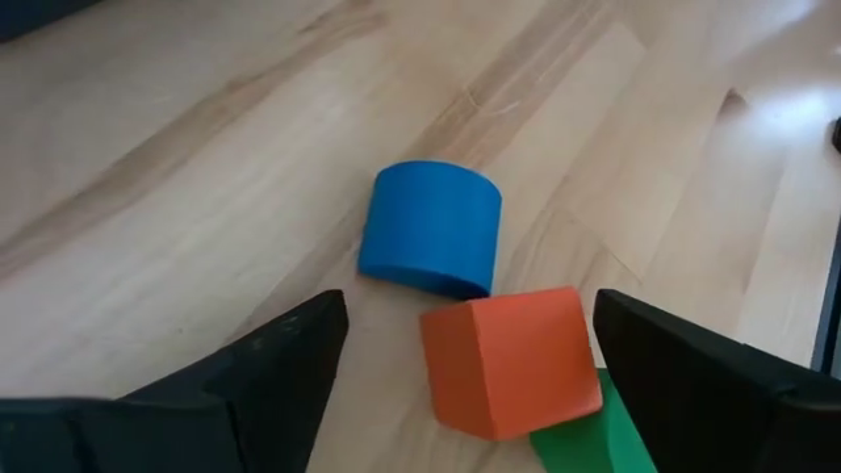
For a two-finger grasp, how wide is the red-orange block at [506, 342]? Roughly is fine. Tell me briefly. 39 mm
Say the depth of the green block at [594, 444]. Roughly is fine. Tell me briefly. Roughly 99 mm from the viewpoint.
